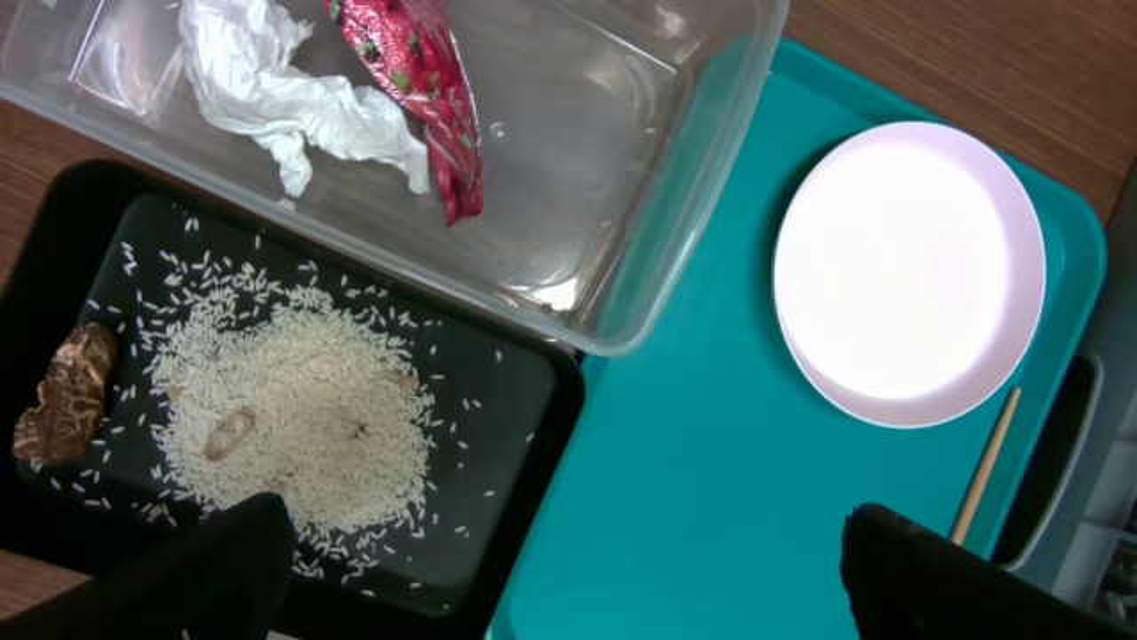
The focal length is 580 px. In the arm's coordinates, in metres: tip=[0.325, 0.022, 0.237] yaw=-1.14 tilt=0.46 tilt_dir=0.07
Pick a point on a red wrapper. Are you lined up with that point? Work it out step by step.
Red wrapper: pixel (397, 29)
Spot straight below the gripper: (498, 366)
Gap right in the image ≈ -0.053 m
Gap up in the image ≈ 0.171 m
Image right, in the arm's axes = (cos(yaw), sin(yaw)) = (cos(-1.14), sin(-1.14)) = (0.418, -0.909)
Image up, in the arm's axes = (-sin(yaw), cos(yaw)) = (0.909, 0.418)
Move = gap right · image right + gap up · image up = -0.053 · (0.418, -0.909) + 0.171 · (0.909, 0.418) = (0.133, 0.120) m
Goal = tip + move = (0.325, 0.022) + (0.133, 0.120) = (0.458, 0.142) m
Distance to move = √(0.133² + 0.120²) = 0.179 m
Lined up (within 0.02 m)? 0.179 ≥ 0.02, so no
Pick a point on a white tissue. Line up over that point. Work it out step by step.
White tissue: pixel (262, 100)
Spot straight below the gripper: (498, 366)
Gap right in the image ≈ -0.112 m
Gap up in the image ≈ 0.130 m
Image right, in the arm's axes = (cos(yaw), sin(yaw)) = (cos(-1.14), sin(-1.14)) = (0.418, -0.909)
Image up, in the arm's axes = (-sin(yaw), cos(yaw)) = (0.909, 0.418)
Move = gap right · image right + gap up · image up = -0.112 · (0.418, -0.909) + 0.130 · (0.909, 0.418) = (0.071, 0.156) m
Goal = tip + move = (0.325, 0.022) + (0.071, 0.156) = (0.396, 0.178) m
Distance to move = √(0.071² + 0.156²) = 0.171 m
Lined up to begin with (within 0.02 m)? 0.171 ≥ 0.02, so no
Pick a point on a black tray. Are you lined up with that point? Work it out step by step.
Black tray: pixel (109, 207)
Spot straight below the gripper: (498, 366)
Gap right in the image ≈ -0.199 m
Gap up in the image ≈ 0.084 m
Image right, in the arm's axes = (cos(yaw), sin(yaw)) = (cos(-1.14), sin(-1.14)) = (0.418, -0.909)
Image up, in the arm's axes = (-sin(yaw), cos(yaw)) = (0.909, 0.418)
Move = gap right · image right + gap up · image up = -0.199 · (0.418, -0.909) + 0.084 · (0.909, 0.418) = (-0.007, 0.216) m
Goal = tip + move = (0.325, 0.022) + (-0.007, 0.216) = (0.318, 0.238) m
Distance to move = √((-0.007)² + 0.216²) = 0.216 m
Lined up (within 0.02 m)? 0.216 ≥ 0.02, so no
